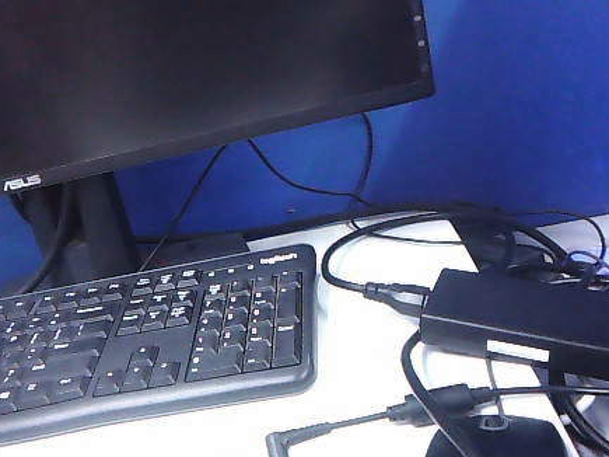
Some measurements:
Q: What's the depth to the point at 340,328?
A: 45.8 cm
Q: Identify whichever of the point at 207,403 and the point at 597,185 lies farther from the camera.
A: the point at 597,185
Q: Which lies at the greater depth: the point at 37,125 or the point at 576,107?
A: the point at 576,107
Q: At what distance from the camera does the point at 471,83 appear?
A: 60.6 cm
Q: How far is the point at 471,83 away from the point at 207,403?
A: 38.6 cm
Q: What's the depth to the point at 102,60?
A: 44.1 cm
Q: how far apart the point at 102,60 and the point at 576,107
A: 43.4 cm
